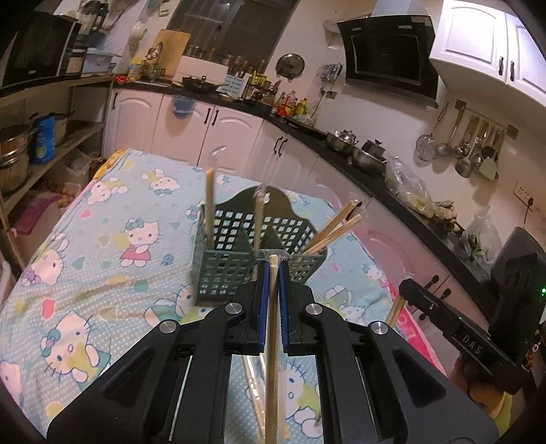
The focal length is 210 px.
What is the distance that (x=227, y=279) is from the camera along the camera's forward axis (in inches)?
10.22

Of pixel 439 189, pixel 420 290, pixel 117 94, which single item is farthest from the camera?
pixel 117 94

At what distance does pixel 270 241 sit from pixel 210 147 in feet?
4.814

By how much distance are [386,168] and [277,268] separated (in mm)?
698

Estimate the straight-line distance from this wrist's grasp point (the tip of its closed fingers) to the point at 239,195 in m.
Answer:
0.163

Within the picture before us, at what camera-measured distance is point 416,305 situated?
0.142 m

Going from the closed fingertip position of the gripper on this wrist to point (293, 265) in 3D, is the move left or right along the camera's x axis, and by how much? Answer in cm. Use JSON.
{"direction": "right", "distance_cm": 2.9}

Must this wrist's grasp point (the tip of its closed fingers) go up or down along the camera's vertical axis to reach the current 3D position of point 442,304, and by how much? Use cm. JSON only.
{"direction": "down", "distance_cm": 3.8}

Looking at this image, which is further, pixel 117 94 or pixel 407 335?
pixel 117 94

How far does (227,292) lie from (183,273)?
3.15 inches

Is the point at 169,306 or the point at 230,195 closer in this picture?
the point at 169,306

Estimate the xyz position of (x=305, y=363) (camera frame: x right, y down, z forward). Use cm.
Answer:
(4.6, 20.6, 24.4)

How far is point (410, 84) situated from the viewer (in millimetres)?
892

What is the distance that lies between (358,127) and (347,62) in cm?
59.6

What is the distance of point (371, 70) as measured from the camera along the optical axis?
1.133 meters

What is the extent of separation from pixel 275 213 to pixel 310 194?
721 mm

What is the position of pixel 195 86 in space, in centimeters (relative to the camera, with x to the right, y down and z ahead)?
(-56.5, -95.9, 124.9)

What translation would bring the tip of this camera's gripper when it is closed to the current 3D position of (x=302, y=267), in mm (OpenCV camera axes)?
(43, 36, 165)

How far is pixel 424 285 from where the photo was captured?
1.568 ft

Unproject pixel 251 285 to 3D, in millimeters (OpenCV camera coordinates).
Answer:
(-10, 32, 97)

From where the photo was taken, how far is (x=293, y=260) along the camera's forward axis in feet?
0.911

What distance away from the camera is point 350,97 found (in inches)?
58.78

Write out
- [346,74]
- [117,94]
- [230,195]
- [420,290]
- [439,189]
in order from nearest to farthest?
[420,290], [230,195], [439,189], [117,94], [346,74]

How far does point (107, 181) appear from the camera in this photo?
14.99 inches

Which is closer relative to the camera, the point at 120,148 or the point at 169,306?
the point at 169,306

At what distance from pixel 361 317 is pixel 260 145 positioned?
4.801 feet

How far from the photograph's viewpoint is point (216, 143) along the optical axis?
1555 mm
